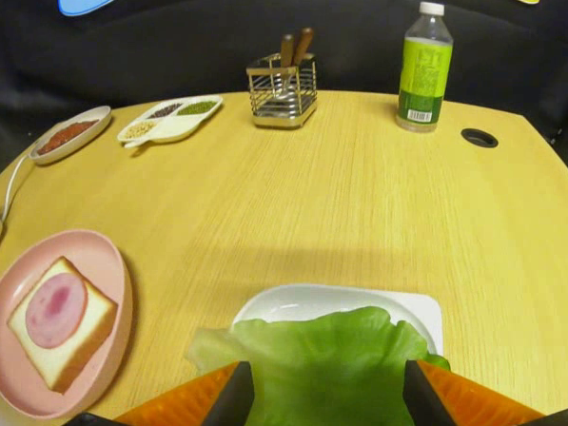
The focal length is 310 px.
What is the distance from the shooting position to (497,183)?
295mm

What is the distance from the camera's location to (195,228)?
0.961ft

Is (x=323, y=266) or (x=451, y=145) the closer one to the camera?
(x=323, y=266)

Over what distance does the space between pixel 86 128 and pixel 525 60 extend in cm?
94.0

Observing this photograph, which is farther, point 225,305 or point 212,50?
point 212,50

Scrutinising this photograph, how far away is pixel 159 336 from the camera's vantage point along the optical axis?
0.21m

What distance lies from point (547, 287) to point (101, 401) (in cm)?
38.0

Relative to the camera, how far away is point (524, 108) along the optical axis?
1.782 ft

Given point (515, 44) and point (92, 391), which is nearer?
point (92, 391)

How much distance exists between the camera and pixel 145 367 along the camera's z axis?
0.19 metres

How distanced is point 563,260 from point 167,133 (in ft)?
1.75

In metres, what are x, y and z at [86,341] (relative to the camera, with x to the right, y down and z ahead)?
(-0.156, 0.103, 0.182)

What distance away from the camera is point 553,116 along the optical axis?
52.7cm

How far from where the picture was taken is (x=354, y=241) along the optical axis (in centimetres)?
25.7

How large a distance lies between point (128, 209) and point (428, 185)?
33.3cm

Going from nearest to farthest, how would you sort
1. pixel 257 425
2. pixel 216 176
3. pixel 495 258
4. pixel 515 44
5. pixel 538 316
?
pixel 257 425
pixel 538 316
pixel 495 258
pixel 216 176
pixel 515 44

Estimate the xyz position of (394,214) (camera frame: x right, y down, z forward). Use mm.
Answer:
(101, 0, 275)

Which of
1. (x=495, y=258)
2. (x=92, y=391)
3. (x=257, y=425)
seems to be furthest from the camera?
(x=495, y=258)

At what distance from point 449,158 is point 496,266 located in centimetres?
18.2

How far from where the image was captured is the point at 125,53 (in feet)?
1.86

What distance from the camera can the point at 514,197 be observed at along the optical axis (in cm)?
27.4

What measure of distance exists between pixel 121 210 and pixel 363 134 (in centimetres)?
32.3

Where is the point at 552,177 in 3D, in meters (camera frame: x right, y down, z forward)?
(0.343, -0.067, 0.294)
